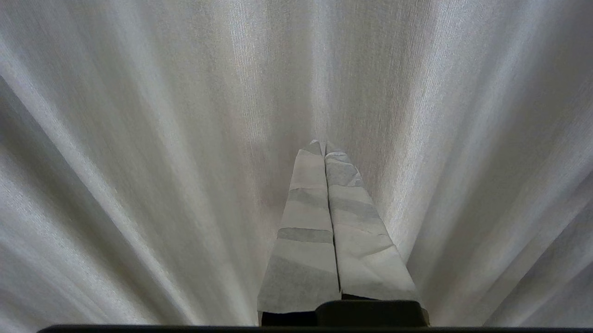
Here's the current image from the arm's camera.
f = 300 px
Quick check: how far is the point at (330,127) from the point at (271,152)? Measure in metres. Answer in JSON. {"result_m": 0.057}
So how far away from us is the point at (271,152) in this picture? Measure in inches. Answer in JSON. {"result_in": 10.6}
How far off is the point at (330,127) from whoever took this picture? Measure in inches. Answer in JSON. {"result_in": 10.0}
